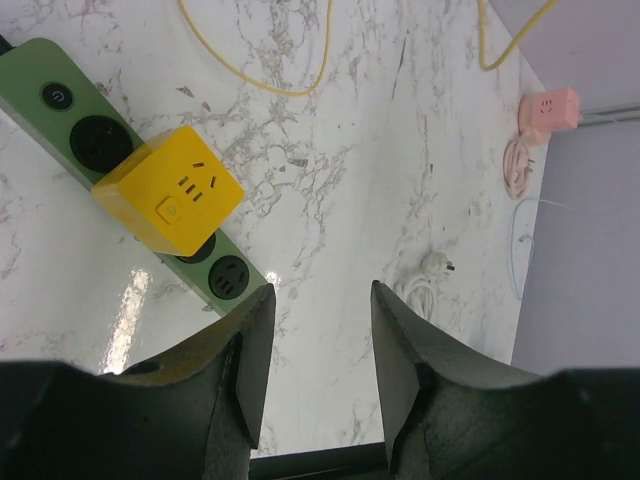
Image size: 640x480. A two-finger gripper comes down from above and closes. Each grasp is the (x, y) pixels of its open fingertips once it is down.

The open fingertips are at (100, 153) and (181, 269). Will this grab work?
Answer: Yes

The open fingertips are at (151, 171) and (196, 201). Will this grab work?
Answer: No

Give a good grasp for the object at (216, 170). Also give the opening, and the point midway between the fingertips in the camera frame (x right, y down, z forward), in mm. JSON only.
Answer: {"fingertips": [[126, 135], [207, 243]], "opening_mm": 84, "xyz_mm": [-101, -31, 253]}

